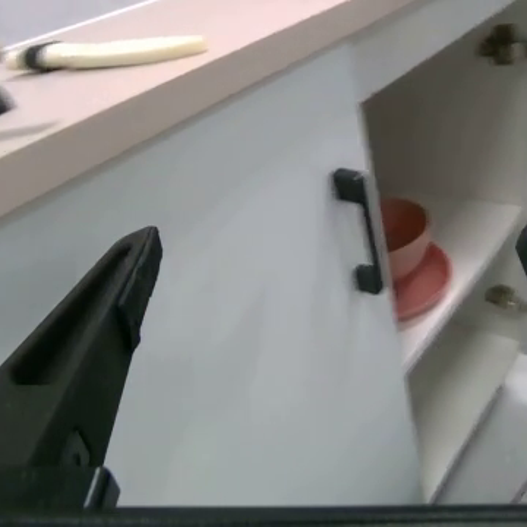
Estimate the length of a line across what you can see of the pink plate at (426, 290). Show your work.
Physical span ≈ 5.0 cm
Opposite edges: (410, 275), (438, 301)
Apparent span = √((438 - 410)² + (301 - 275)²) = 38 px
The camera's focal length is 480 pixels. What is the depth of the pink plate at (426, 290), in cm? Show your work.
Depth = focal length × physical span / apparent span = 480 × 5.0 / 38 = 63.2 cm
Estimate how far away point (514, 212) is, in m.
0.711
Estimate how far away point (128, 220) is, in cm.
21.4
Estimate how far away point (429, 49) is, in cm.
39.4
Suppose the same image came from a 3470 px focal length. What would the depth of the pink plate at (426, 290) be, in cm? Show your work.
Depth = focal length × physical span / apparent span = 3470 × 5.0 / 38 = 456.6 cm
